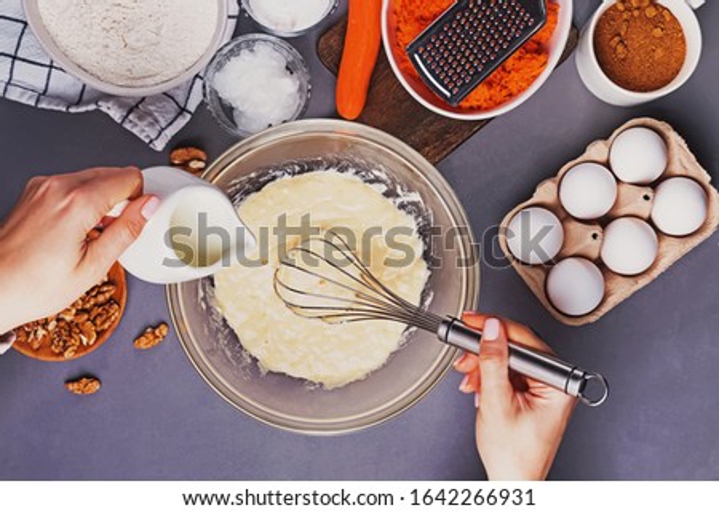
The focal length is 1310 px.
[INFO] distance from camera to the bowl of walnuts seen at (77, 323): 100.2 centimetres
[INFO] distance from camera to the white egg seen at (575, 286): 98.1 centimetres
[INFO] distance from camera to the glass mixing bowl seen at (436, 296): 100.1 centimetres
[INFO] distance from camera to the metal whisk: 97.6 centimetres
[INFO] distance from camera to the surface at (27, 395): 102.7 centimetres
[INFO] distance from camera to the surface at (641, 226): 98.2 centimetres
